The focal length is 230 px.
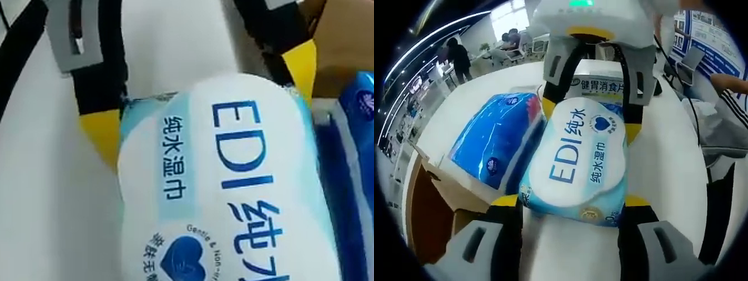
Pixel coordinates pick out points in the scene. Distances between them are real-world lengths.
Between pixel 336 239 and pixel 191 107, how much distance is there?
11.6cm

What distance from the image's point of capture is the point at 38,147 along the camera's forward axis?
0.572ft

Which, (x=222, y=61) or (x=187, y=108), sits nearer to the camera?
(x=187, y=108)

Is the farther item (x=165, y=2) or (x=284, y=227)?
(x=165, y=2)

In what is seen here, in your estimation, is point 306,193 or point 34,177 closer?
point 306,193

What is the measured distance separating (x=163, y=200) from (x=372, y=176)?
0.099m

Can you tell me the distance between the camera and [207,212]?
0.231 ft

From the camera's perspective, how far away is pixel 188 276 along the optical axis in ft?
0.205

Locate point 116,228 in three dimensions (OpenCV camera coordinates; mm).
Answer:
(-46, 51, 133)

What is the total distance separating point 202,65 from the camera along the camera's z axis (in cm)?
18.9

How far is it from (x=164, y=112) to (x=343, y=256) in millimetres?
128

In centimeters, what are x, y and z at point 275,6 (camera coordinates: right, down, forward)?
(3.6, -6.5, 9.1)

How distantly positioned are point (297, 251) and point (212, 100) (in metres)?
0.064

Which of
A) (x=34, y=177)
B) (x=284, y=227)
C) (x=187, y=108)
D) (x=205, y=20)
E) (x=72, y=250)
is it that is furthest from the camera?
(x=205, y=20)

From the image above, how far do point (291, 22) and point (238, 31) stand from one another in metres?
0.127

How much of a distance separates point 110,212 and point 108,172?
0.027m

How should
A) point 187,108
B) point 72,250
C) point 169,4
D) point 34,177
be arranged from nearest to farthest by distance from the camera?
1. point 187,108
2. point 72,250
3. point 34,177
4. point 169,4

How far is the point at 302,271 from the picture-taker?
0.057 metres

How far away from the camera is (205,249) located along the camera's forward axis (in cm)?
6.5

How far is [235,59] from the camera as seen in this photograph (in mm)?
190

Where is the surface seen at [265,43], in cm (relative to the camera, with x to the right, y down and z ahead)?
(3.5, -4.9, 10.3)

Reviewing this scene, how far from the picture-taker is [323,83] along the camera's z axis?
14.5 centimetres

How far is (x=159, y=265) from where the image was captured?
0.223 feet
